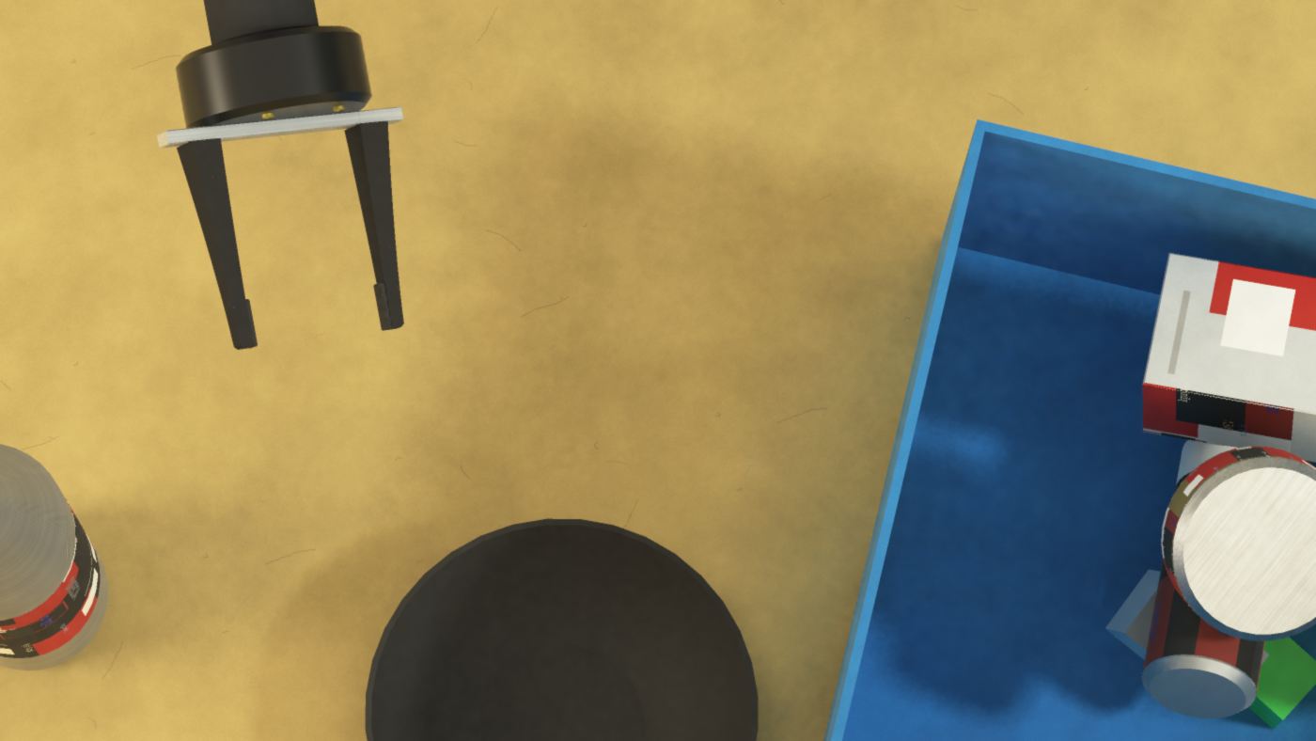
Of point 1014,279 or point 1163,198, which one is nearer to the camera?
point 1163,198

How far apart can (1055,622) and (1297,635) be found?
0.390ft

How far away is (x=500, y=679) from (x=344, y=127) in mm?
402

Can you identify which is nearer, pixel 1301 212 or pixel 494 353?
pixel 1301 212

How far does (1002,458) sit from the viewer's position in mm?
2347

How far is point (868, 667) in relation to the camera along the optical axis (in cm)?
232.4

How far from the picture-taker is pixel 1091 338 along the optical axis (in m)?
2.360

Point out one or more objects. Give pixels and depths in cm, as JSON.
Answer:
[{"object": "can", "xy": [1245, 543], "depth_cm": 214.7}]

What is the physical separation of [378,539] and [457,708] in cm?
9.4

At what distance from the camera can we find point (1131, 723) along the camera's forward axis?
7.611 ft

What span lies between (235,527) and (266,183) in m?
0.174

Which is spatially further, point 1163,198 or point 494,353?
point 494,353

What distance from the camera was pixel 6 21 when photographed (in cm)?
239.1

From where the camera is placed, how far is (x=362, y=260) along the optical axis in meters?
2.367

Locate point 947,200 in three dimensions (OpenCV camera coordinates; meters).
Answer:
(0.145, -0.085, 2.378)

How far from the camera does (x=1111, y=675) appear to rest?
2325 millimetres

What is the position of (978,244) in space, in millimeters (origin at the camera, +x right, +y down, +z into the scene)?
(158, -62, 2354)

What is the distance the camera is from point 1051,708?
2321mm
